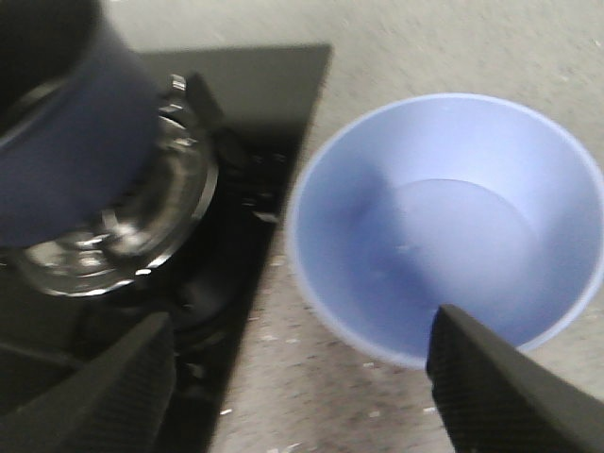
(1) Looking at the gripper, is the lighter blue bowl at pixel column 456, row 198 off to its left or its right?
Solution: Right.
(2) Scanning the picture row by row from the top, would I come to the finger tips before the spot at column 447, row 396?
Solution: Yes.
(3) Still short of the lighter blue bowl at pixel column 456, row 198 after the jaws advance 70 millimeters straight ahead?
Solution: Yes.
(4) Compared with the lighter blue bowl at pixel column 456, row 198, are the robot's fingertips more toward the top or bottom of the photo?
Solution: Bottom.
